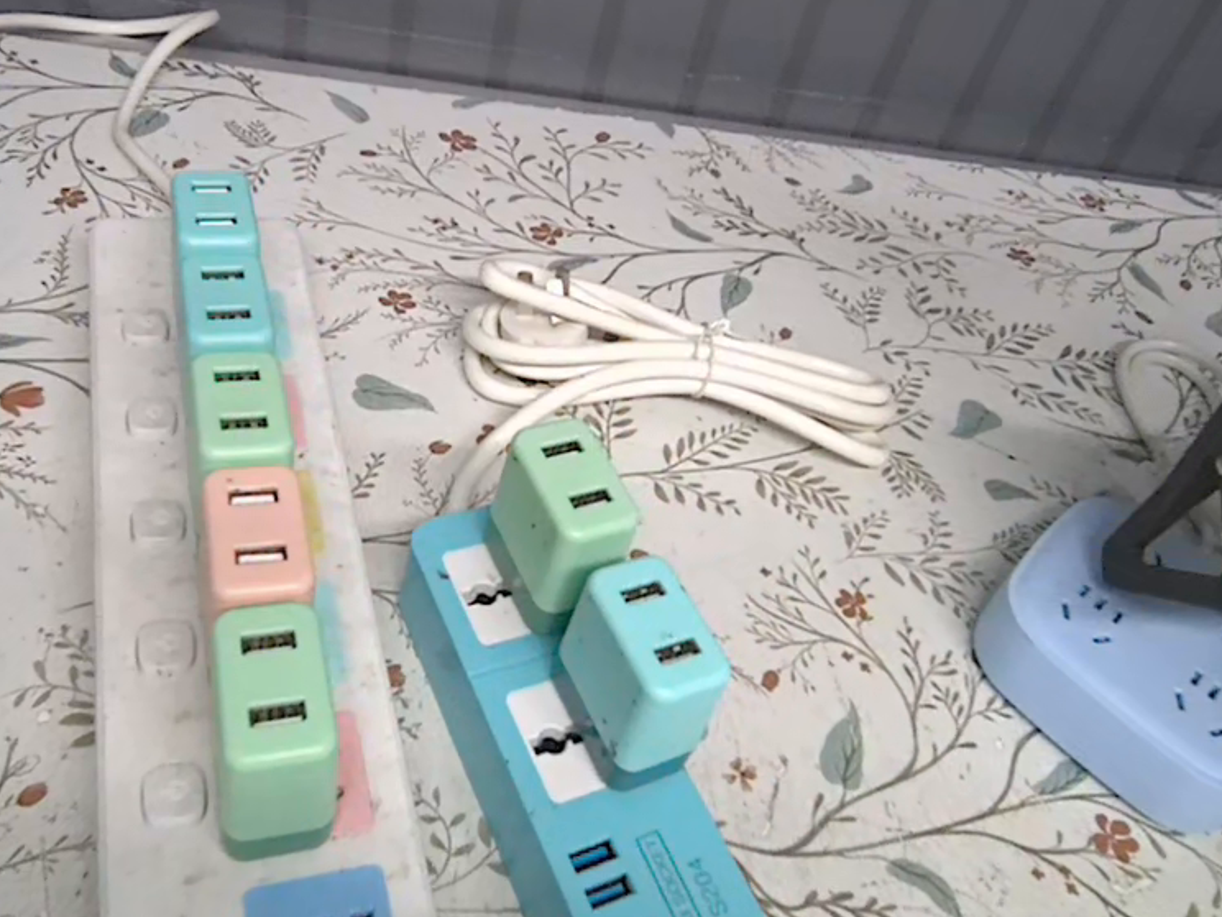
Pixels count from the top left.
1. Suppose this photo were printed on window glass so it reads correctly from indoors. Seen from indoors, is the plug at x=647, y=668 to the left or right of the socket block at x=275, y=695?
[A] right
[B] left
A
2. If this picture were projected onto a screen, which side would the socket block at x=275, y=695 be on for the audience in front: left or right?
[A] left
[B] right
A
